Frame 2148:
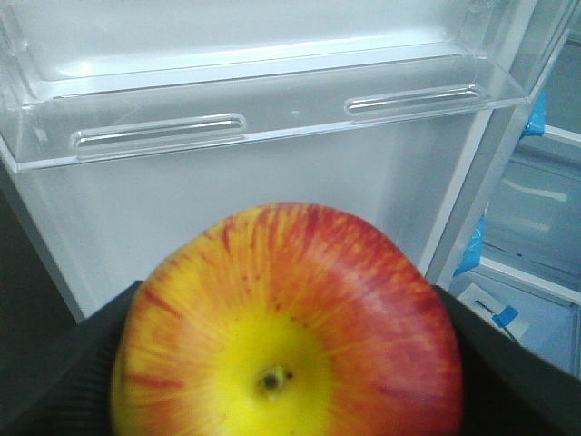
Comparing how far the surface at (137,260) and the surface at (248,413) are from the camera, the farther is the surface at (137,260).
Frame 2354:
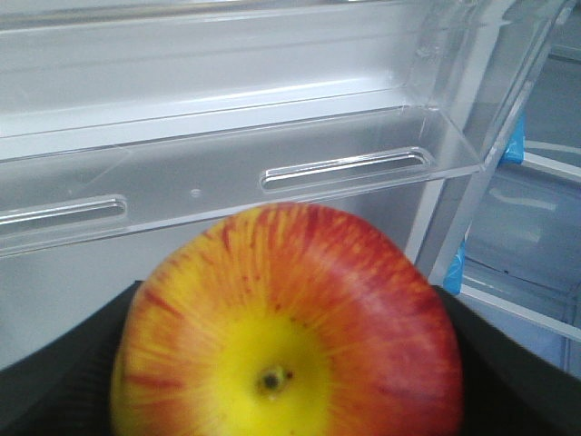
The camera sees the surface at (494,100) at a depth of 24.0cm.
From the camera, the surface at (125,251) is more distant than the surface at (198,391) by 24.9cm.
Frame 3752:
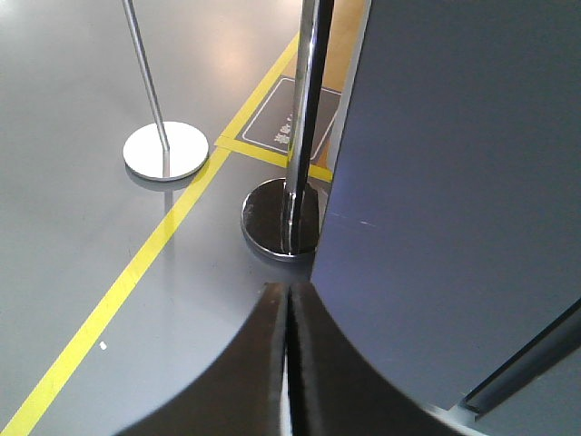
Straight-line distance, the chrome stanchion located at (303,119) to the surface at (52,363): 80.7cm.
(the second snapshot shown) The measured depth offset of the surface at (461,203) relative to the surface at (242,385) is 28.5cm.
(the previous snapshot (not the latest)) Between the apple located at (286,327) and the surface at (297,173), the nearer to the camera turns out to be the apple located at (286,327).
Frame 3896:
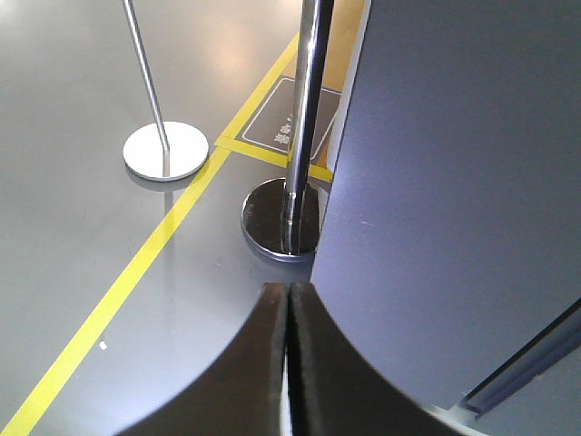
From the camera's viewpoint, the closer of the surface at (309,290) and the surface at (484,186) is the surface at (309,290).
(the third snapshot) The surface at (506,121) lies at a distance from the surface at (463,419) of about 79.0cm.
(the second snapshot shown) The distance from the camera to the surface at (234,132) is 23.1cm.
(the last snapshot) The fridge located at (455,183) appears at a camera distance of 56.5cm.
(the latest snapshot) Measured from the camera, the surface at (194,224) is 131.5cm away.
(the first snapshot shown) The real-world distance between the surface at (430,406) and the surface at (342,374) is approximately 2.5cm.
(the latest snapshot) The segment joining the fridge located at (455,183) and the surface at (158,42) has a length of 176.6cm.
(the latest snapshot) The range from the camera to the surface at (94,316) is 111.4cm.
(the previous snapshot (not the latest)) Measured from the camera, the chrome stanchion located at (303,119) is 106.2cm away.
